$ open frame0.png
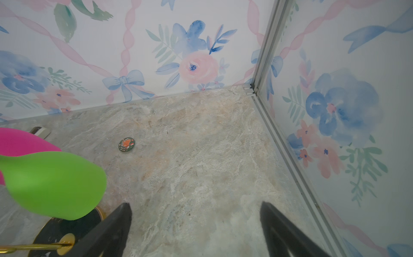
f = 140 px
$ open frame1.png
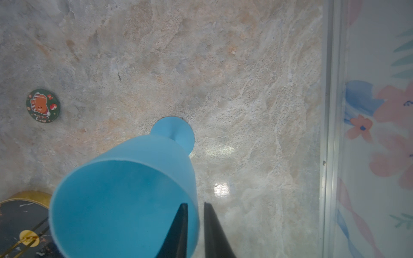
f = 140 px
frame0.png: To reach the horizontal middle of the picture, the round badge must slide right.
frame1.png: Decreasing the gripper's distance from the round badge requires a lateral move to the left.
